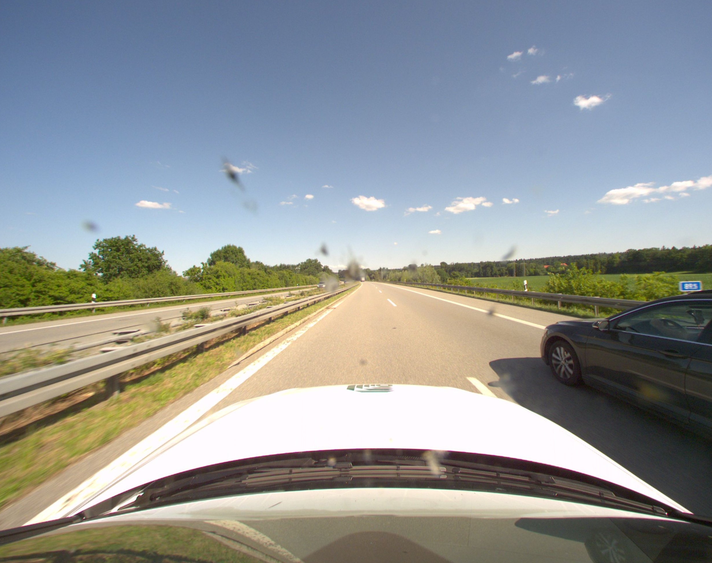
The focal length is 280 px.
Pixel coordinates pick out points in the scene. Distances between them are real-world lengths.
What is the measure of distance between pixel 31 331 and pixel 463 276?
1887 inches

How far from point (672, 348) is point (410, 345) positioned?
14.1 feet

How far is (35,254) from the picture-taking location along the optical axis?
101ft

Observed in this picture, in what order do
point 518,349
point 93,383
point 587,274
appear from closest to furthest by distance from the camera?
point 93,383
point 518,349
point 587,274

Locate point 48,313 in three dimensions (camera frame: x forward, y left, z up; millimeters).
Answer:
(17276, 18092, -1888)

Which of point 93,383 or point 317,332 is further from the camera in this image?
point 317,332

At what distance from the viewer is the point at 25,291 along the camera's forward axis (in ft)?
53.6

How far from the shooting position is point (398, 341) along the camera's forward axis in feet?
22.6

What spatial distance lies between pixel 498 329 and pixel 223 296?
116 ft

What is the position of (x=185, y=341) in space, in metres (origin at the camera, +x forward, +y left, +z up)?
(4.89, 2.89, -1.01)

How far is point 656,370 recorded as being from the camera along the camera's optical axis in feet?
8.90

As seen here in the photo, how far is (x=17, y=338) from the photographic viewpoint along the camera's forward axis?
371 inches

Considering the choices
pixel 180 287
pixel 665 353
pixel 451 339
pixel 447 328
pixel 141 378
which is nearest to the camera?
pixel 665 353

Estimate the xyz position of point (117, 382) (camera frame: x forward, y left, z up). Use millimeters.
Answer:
(3976, 3247, -1367)

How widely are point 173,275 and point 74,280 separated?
9811 mm

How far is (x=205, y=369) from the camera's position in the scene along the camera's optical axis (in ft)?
16.3

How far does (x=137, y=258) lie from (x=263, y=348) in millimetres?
40326

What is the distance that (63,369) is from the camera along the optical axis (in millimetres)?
2959

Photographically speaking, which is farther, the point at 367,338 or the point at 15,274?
the point at 15,274

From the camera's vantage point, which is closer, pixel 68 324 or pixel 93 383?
pixel 93 383

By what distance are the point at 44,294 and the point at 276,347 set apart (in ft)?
64.7

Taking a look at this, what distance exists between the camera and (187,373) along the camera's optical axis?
15.2ft

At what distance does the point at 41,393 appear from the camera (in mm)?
2763
